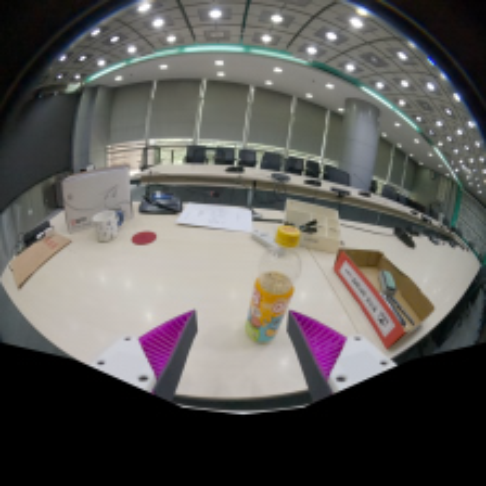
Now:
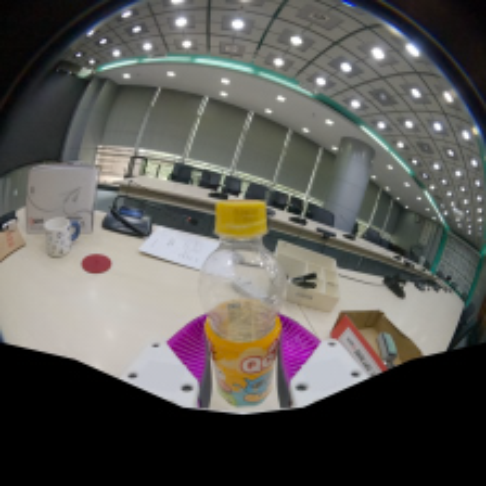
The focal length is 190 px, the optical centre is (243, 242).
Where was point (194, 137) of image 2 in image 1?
[201, 119]
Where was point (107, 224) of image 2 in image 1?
[144, 209]
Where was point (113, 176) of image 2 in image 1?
[129, 170]
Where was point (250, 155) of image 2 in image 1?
[259, 126]
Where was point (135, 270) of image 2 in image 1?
[176, 236]
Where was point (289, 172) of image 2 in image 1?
[301, 137]
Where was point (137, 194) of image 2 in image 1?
[160, 181]
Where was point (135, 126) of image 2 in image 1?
[140, 120]
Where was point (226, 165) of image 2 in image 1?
[238, 140]
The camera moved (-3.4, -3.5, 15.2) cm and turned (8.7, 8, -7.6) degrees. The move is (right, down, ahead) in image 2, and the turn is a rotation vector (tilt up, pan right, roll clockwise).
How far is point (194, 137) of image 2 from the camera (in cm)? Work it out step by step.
Same point in image 1: (201, 119)
Lens distortion: too large to triangulate
Depth: about 445.2 cm
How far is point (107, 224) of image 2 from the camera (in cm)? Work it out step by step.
Same point in image 1: (144, 209)
Lens distortion: too large to triangulate
Depth: about 55.7 cm
